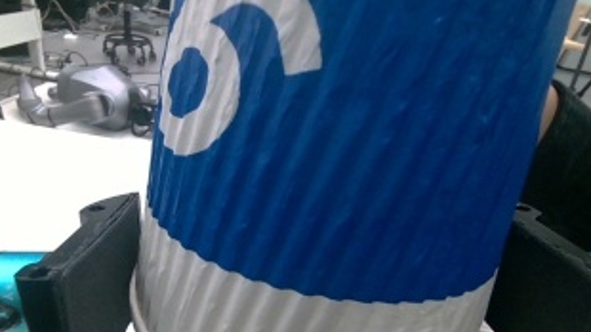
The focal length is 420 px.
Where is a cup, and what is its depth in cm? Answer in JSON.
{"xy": [338, 174], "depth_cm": 5.3}
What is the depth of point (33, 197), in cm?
41.2
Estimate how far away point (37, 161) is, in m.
0.473
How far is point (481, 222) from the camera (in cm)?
6.0
